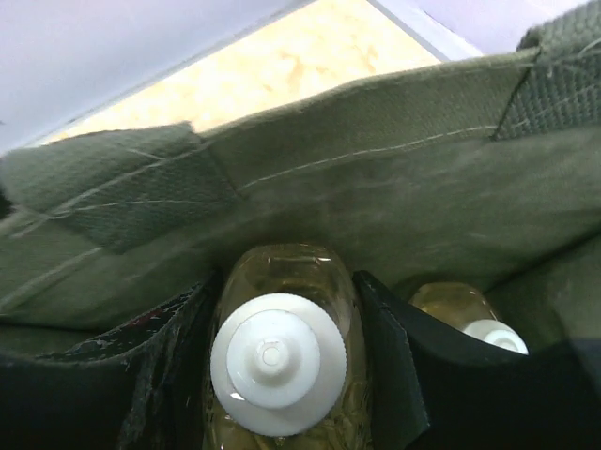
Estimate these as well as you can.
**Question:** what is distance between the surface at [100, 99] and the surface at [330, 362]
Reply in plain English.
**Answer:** The Euclidean distance from the surface at [100, 99] to the surface at [330, 362] measures 21.9 inches.

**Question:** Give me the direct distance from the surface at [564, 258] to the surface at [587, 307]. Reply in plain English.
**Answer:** Straight-line distance, the surface at [564, 258] to the surface at [587, 307]: 1.2 inches.

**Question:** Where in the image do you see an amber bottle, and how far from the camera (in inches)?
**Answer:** [282, 267], 4.7 inches

